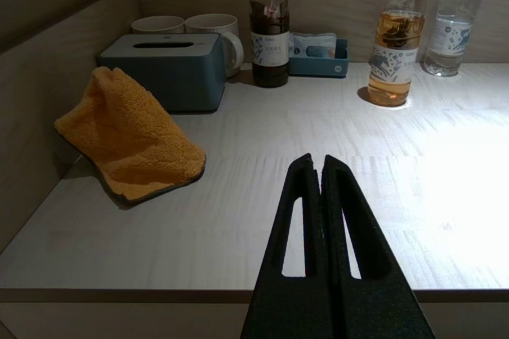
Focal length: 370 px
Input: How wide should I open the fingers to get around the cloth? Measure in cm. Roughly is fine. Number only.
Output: 15
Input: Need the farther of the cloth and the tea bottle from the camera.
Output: tea bottle
